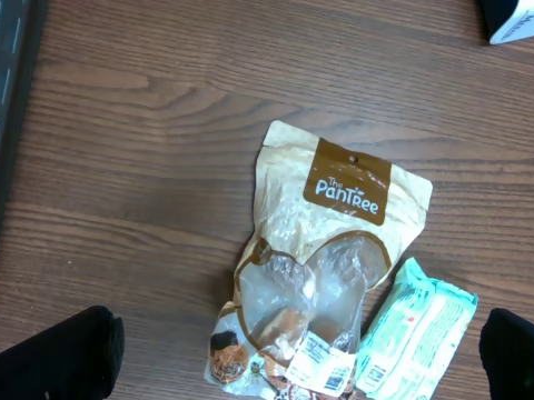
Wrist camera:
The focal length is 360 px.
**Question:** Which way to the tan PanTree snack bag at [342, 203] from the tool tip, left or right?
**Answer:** Going by the photo, right.

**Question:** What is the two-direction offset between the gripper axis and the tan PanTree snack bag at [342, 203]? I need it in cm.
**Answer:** The gripper should go 4.0 centimeters right and 5.6 centimeters down.

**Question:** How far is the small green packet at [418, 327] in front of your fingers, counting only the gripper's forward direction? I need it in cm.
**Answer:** I'd say 15.5 centimeters.

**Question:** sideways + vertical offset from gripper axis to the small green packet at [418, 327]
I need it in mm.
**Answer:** In gripper coordinates, pointing the fingers straight at the small green packet at [418, 327] calls for a shift of 108 millimeters right and 157 millimeters down.

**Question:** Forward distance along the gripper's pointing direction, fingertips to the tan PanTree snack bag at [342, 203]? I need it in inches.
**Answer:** Roughly 7.3 inches.

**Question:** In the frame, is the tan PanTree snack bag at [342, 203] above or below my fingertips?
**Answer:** The tan PanTree snack bag at [342, 203] appears above the fingertips in the frame.

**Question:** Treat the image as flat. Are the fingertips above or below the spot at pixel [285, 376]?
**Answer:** The fingertips appear above the spot at pixel [285, 376] in the image.

